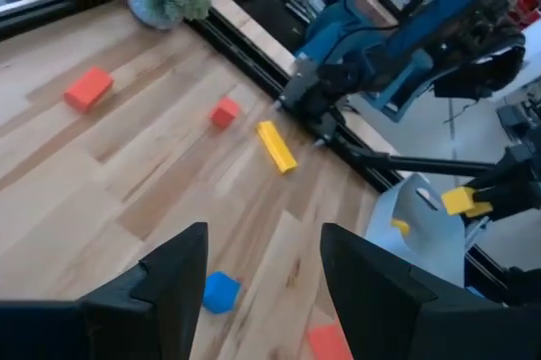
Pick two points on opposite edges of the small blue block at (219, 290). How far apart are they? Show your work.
Actual span ≈ 4.2 cm
Opposite edges: (212, 312), (226, 275)
Apparent span = √((226 - 212)² + (312 - 275)²) = 40 px
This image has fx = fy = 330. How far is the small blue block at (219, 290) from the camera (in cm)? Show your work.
Depth = focal length · actual span / apparent span = 330 · 4.2 / 40 = 34.6 cm
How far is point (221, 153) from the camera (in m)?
0.474
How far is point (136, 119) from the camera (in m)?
0.424
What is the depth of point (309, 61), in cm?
70.6
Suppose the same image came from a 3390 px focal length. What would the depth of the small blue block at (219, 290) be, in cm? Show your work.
Depth = focal length · actual span / apparent span = 3390 · 4.2 / 40 = 355.9 cm
